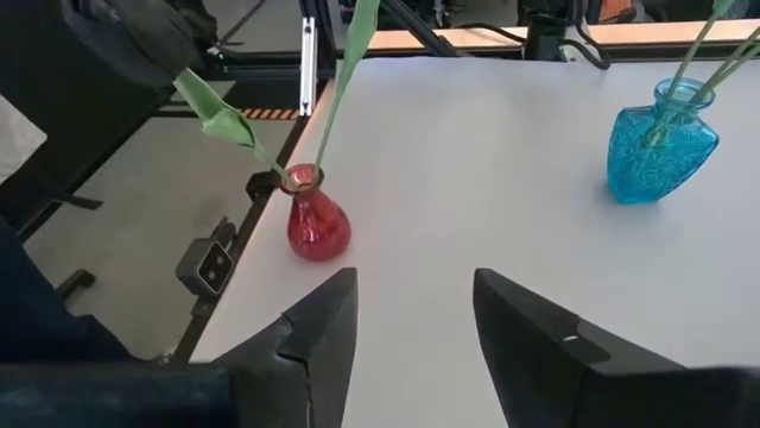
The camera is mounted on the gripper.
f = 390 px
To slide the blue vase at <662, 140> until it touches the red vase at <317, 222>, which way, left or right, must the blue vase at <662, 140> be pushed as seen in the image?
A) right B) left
B)
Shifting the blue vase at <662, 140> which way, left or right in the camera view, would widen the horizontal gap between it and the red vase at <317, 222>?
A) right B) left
A)
